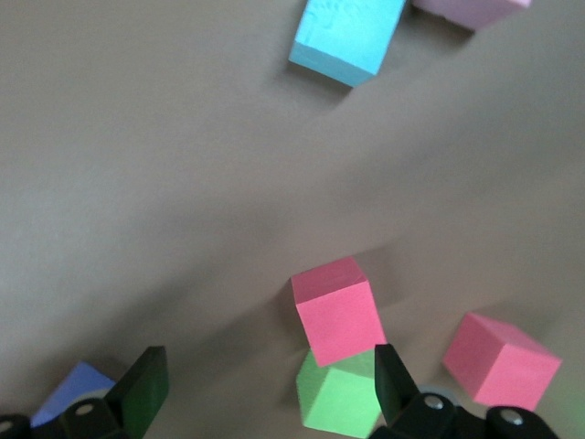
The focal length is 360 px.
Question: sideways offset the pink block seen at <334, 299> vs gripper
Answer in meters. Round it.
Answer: 0.04 right

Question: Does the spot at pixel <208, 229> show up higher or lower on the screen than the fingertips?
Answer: higher

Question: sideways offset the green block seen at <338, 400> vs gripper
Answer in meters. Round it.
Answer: 0.05 right

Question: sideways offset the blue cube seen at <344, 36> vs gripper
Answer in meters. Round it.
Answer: 0.04 right

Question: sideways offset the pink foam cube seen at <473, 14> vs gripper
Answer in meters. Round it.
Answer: 0.15 right

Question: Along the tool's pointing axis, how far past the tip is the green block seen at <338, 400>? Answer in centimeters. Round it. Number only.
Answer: 12

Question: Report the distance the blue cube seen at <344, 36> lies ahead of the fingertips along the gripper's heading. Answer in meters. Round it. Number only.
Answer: 0.09

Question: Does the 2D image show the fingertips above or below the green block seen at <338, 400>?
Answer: above

